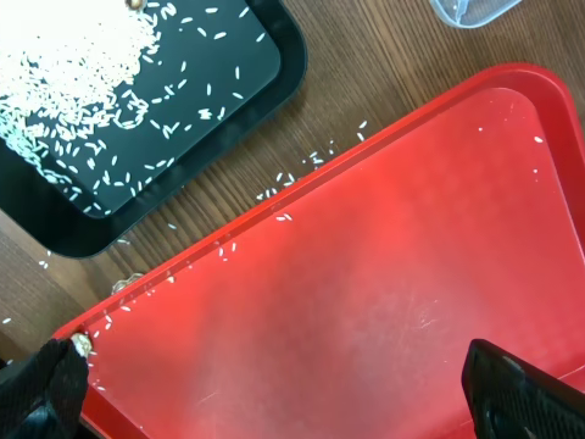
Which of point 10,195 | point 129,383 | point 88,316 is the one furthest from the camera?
point 129,383

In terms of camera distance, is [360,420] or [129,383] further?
[360,420]

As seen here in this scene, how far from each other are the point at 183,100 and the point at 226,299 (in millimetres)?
143

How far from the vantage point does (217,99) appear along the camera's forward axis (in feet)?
0.788

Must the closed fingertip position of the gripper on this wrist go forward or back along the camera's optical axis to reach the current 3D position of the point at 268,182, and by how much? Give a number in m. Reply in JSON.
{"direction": "forward", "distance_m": 0.170}

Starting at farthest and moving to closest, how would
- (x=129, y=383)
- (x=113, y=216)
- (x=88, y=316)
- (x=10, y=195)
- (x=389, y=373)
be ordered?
(x=389, y=373) > (x=129, y=383) > (x=88, y=316) > (x=113, y=216) > (x=10, y=195)

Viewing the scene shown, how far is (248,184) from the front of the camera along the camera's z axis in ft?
0.867

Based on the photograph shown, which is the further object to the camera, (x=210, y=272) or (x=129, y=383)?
(x=129, y=383)

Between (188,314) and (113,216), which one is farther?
(188,314)

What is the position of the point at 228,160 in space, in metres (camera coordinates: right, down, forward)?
(-0.042, -0.039, 0.257)

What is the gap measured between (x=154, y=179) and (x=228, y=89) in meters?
0.075

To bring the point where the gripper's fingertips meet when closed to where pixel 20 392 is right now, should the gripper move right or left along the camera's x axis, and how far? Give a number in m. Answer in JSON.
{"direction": "left", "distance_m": 0.045}

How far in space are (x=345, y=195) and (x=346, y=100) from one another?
0.062 m

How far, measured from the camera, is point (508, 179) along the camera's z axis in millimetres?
281

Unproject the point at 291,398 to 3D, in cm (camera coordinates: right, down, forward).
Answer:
(-0.1, 15.0, 33.2)

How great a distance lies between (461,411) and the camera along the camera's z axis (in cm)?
35.9

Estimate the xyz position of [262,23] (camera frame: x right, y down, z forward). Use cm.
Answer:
(-1.7, -11.3, 22.8)

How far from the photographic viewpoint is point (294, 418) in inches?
13.41

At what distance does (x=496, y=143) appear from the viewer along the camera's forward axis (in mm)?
270

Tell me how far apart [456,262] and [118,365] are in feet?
0.888

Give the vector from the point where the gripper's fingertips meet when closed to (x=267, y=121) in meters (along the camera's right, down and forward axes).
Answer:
(-0.011, -0.096, 0.156)

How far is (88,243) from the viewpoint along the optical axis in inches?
9.46

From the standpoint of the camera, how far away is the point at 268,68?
0.778ft

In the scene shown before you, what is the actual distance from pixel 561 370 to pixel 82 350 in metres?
0.401

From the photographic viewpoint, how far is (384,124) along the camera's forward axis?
26.0cm

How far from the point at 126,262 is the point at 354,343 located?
185 millimetres

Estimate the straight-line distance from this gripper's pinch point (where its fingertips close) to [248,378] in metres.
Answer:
0.246
